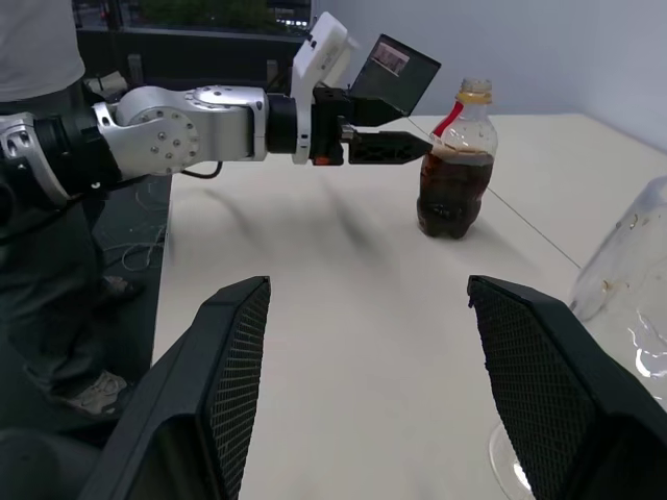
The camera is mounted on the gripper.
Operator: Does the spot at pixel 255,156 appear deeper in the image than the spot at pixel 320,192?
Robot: No.
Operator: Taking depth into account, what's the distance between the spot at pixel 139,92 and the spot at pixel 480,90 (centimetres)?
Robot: 27.7 centimeters
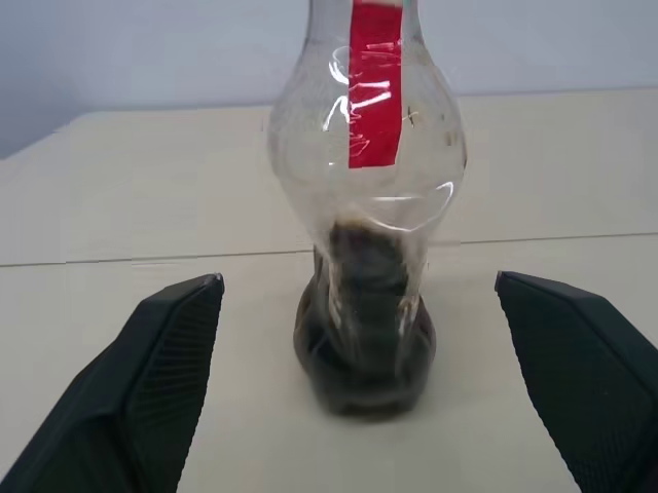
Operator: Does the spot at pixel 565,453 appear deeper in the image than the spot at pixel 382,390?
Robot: No.
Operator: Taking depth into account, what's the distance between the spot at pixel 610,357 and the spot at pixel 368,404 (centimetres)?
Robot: 9.6 centimeters
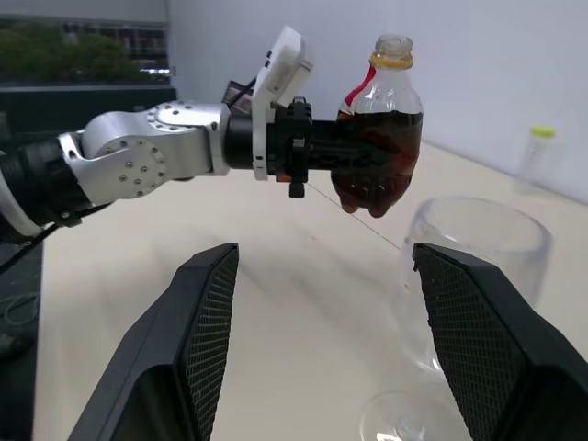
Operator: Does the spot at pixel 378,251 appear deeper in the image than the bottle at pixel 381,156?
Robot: Yes.
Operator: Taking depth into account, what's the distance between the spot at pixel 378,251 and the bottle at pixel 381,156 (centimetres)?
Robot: 17.4 centimeters
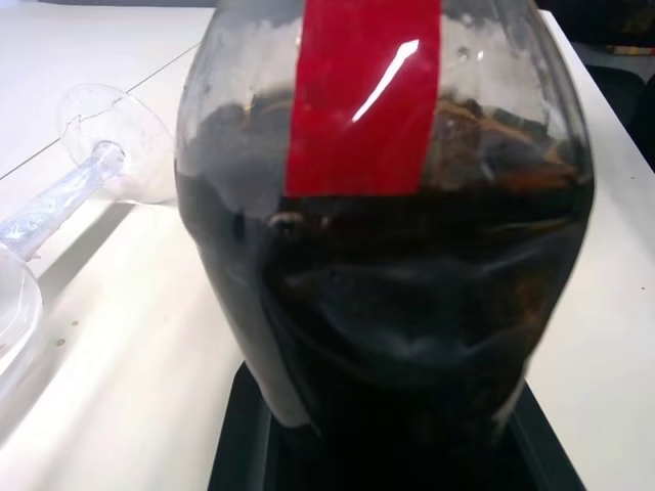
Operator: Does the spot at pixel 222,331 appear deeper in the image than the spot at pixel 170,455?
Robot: Yes.
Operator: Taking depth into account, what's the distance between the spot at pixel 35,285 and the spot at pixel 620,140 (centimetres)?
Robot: 33.4 centimeters
